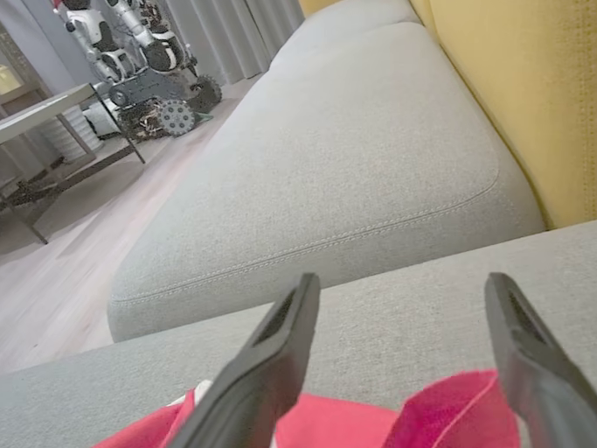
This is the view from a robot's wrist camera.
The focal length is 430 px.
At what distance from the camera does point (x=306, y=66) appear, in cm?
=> 118.8
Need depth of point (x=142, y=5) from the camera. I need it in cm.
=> 269.3
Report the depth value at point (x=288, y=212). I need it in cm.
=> 55.2
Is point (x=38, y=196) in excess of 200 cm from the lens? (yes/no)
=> Yes
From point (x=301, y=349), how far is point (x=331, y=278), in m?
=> 0.406
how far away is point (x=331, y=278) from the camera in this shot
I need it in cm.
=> 49.9
